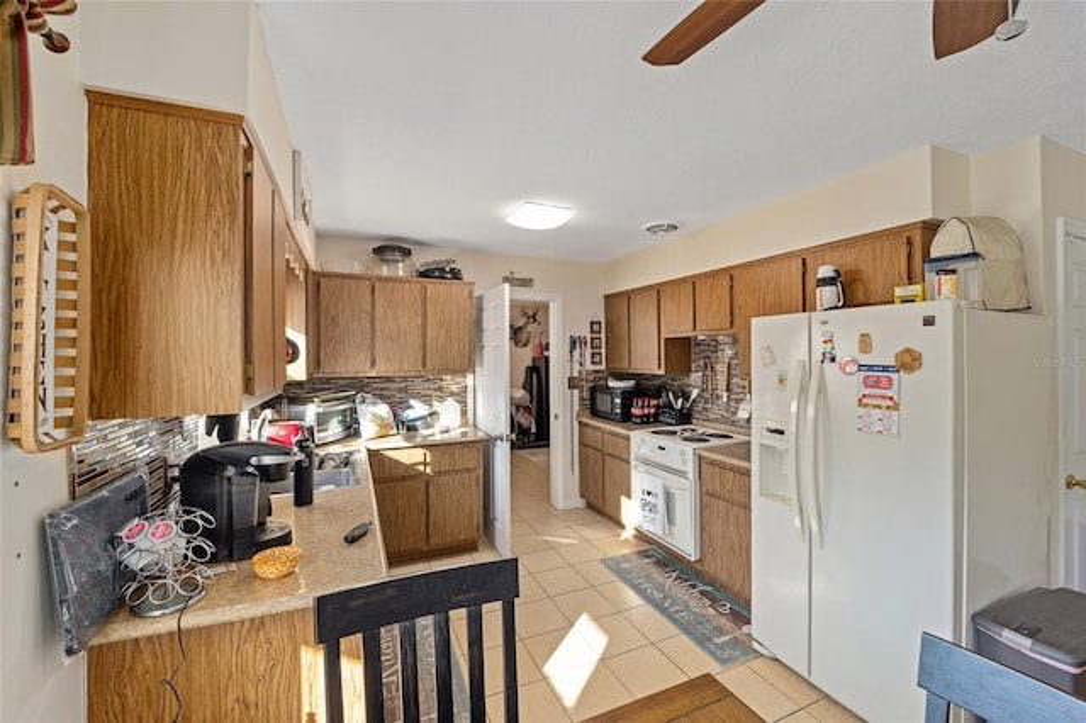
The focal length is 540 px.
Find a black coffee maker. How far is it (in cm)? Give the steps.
Pixel: (238, 494)
Edge pixels: (231, 442), (246, 559)
Size in the image = sqrt((246 - 231)^2 + (559 - 442)^2) = 118 px
True size ≈ 34.8 cm
Distance from the camera = focal length * true size / size in the image = 540 * 34.8 / 118 = 159.3 cm
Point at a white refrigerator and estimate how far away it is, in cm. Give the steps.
Pixel: (893, 487)
Edge pixels: (842, 701), (940, 304)
Size in the image = sqrt((940 - 842)^2 + (701 - 304)^2) = 409 px
True size ≈ 145.0 cm
Distance from the camera = focal length * true size / size in the image = 540 * 145.0 / 409 = 191.4 cm
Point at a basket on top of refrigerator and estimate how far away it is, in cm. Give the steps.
Pixel: (978, 263)
Edge pixels: (932, 241), (1029, 297)
Size in the image = sqrt((1029 - 932)^2 + (297 - 241)^2) = 112 px
True size ≈ 41.7 cm
Distance from the camera = focal length * true size / size in the image = 540 * 41.7 / 112 = 201.1 cm
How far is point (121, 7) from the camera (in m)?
1.30
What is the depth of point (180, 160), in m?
1.35
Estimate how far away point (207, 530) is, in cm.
158.8
